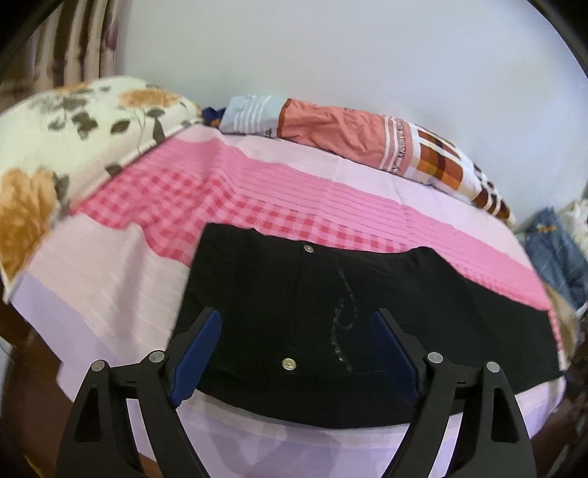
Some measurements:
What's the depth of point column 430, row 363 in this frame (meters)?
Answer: 0.064m.
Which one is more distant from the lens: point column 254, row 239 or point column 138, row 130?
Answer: Point column 138, row 130.
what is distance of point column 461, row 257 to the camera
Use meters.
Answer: 0.345m.
